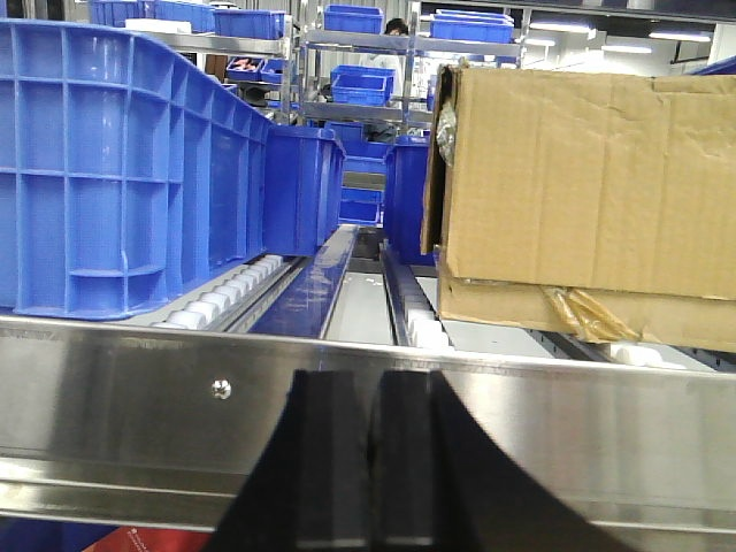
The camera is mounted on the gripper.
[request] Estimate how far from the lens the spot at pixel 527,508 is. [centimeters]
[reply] 7.1 centimeters
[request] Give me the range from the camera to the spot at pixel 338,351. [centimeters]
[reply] 26.3 centimeters
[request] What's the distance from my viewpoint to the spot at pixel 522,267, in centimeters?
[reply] 43.0 centimeters
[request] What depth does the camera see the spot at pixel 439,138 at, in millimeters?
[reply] 432 millimeters
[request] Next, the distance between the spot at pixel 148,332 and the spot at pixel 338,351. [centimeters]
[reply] 8.6 centimeters
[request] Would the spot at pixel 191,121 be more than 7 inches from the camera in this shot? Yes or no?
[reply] yes
